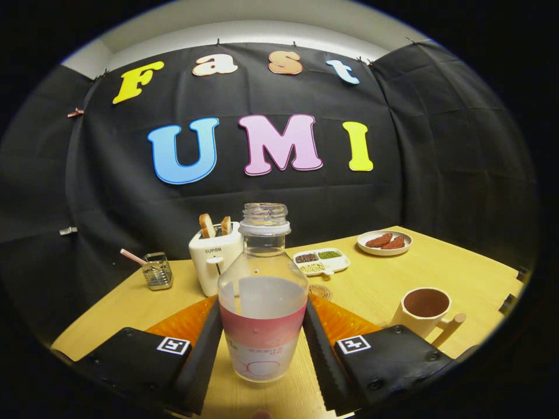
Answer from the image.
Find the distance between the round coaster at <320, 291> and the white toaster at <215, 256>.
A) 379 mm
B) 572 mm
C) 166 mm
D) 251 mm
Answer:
D) 251 mm
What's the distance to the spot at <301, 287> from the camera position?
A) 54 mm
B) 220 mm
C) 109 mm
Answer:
C) 109 mm
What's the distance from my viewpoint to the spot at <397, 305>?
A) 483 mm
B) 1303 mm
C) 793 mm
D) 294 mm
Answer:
D) 294 mm
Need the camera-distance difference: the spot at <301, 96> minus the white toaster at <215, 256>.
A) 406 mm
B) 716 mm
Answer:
A) 406 mm
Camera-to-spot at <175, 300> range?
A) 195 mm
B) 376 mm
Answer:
B) 376 mm
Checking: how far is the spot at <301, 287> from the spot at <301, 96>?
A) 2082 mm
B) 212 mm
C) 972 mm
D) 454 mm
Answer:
C) 972 mm
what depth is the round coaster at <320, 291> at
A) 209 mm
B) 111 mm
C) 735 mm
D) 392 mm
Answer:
D) 392 mm
